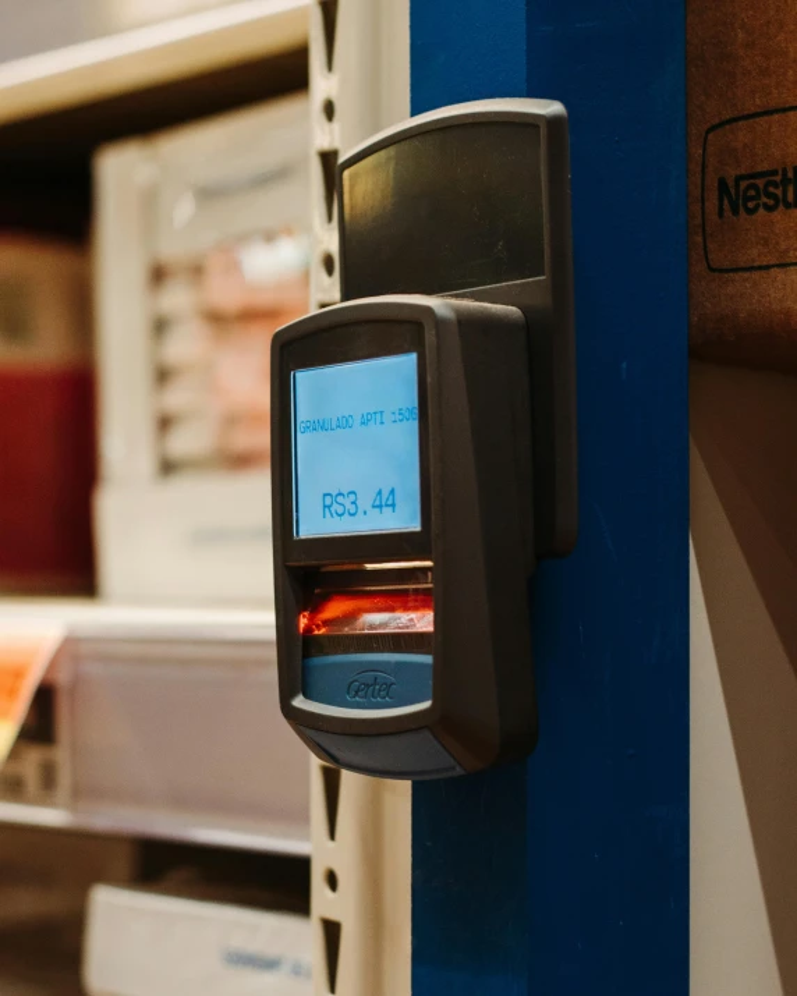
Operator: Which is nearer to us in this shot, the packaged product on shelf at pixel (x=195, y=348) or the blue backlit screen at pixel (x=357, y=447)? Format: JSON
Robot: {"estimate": "blue backlit screen"}
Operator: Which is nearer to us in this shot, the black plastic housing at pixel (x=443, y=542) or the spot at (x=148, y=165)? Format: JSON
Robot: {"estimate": "black plastic housing at pixel (x=443, y=542)"}
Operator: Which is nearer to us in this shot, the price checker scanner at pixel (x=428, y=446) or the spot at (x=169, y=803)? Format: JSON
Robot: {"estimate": "price checker scanner at pixel (x=428, y=446)"}
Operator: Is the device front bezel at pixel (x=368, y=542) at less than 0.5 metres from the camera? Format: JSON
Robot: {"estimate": false}
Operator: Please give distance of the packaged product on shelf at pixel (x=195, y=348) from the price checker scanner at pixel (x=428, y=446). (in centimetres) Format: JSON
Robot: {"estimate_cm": 54.3}
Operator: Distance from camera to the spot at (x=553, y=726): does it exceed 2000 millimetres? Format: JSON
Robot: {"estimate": false}
